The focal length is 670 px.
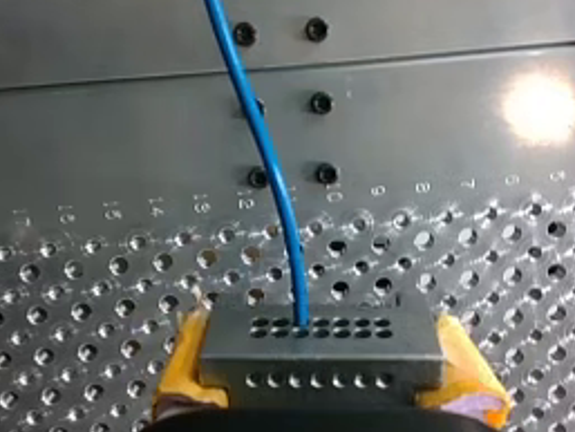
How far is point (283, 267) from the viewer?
31.0 cm

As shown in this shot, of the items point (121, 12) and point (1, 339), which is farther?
point (1, 339)

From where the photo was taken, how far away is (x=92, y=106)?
297mm

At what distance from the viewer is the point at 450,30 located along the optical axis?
0.29 m

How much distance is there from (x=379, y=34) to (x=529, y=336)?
0.16 metres

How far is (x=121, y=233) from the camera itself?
30.8cm

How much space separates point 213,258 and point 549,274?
158 mm

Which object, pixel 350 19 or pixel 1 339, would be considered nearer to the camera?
pixel 350 19

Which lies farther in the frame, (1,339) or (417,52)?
(1,339)

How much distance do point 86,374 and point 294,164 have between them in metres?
0.14

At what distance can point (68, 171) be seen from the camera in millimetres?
302

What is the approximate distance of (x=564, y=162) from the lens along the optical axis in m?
0.30

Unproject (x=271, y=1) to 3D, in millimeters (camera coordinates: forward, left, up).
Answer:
(288, 6, 90)

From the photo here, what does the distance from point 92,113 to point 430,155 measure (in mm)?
149

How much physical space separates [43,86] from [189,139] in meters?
0.07

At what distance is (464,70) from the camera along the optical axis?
0.29 metres

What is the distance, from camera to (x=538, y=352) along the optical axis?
0.32m

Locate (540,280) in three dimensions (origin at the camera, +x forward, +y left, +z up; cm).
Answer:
(30.9, -11.8, -3.0)

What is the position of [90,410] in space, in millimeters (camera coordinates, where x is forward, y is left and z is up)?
(323, 94, -93)

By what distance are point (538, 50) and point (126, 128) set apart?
182mm

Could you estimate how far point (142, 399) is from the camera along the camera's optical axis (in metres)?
0.32
